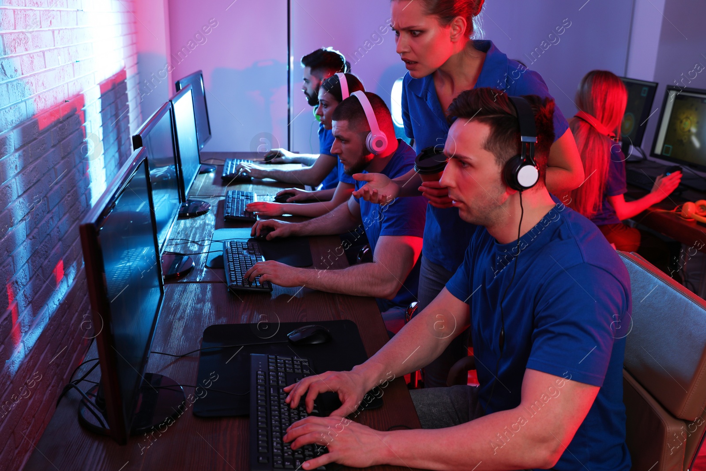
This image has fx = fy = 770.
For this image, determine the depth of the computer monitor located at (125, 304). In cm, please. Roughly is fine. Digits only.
125
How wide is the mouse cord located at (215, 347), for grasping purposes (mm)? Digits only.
3
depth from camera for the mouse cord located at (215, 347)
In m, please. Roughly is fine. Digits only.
1.58
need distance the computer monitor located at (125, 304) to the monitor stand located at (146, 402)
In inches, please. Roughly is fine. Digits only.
9
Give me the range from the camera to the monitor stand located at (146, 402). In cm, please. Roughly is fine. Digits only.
137
